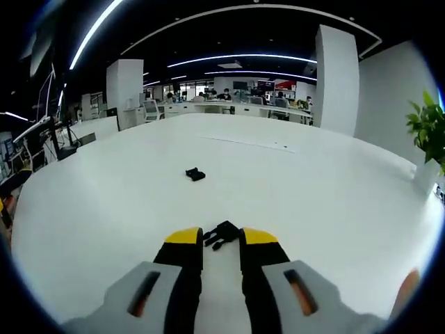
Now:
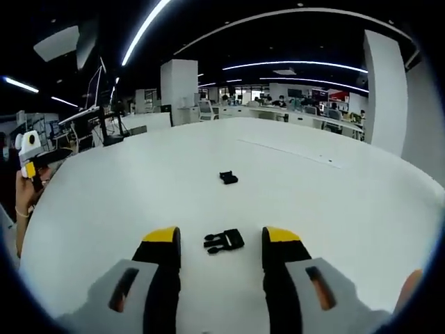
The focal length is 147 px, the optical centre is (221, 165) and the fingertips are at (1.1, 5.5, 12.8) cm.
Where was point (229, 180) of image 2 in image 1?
[196, 177]
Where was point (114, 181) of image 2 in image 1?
[79, 197]
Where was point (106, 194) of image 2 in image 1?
[76, 213]
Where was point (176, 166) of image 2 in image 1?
[139, 171]
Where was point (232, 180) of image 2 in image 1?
[200, 176]
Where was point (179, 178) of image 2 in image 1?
[145, 182]
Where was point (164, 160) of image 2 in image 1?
[124, 166]
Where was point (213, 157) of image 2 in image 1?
[175, 156]
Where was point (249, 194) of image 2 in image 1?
[219, 187]
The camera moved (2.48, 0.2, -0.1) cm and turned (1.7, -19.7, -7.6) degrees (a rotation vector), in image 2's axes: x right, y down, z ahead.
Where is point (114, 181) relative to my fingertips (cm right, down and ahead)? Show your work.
Same point in image 1: (79, 197)
Lens distortion: too large to triangulate
Estimated depth ≈ 21.5 cm
Right of the camera ≈ -19.6 cm
Down from the camera ≈ 2.8 cm
From the fingertips = (right, down, depth) - fingertips = (-19.6, 2.8, 21.5) - (1.1, 5.5, 12.8) = (-20.7, -2.7, 8.7) cm
Between the fingers? no
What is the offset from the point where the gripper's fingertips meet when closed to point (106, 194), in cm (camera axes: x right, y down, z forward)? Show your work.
Same point in image 1: (76, 213)
Lens distortion: too large to triangulate
Estimated depth ≈ 17.6 cm
Right of the camera ≈ -18.2 cm
Down from the camera ≈ 4.5 cm
From the fingertips = (right, down, depth) - fingertips = (-18.2, 4.5, 17.6) - (1.1, 5.5, 12.8) = (-19.3, -1.0, 4.8) cm
Between the fingers? no
